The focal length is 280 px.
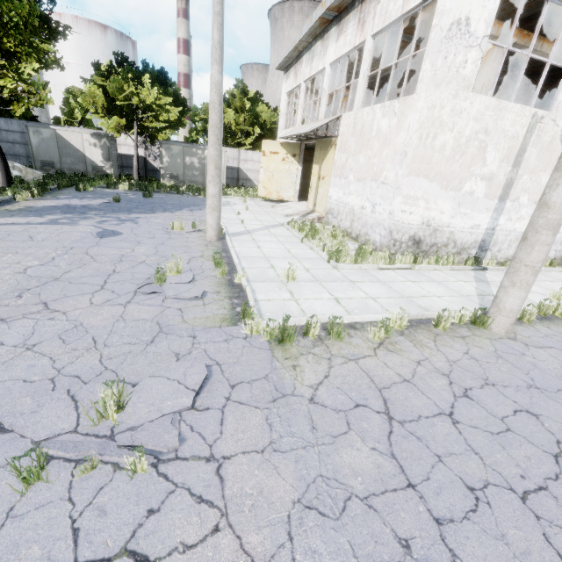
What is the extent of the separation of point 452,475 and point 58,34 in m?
21.2

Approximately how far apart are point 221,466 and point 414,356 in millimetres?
3565

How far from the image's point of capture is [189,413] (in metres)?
3.25

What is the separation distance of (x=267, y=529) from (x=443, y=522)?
1576mm

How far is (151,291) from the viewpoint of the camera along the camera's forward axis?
5.78 m

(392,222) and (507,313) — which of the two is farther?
(392,222)

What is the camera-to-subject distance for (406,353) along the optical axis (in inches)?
192

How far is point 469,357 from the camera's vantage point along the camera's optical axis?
4977 mm

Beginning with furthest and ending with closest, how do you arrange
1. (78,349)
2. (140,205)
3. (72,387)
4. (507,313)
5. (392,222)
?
(140,205), (392,222), (507,313), (78,349), (72,387)

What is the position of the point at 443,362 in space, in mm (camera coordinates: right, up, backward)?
(2763, -1378, -4766)

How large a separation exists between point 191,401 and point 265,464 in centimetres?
112

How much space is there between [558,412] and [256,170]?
96.7 ft

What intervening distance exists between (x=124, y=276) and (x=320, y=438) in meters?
5.57

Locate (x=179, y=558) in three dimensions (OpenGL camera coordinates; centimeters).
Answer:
(-75, -205, -208)

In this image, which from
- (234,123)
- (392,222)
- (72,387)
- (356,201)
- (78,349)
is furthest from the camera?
(234,123)

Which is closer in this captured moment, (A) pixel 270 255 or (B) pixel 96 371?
(B) pixel 96 371

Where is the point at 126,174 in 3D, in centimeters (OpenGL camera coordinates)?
(-1360, 942, -2480)

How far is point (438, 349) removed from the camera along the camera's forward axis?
5.10 m

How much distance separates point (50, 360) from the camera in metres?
3.77

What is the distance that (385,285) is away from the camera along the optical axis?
7.82 metres

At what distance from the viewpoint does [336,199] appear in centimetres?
1425

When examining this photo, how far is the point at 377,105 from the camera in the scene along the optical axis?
11078 millimetres

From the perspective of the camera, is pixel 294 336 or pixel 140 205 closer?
pixel 294 336
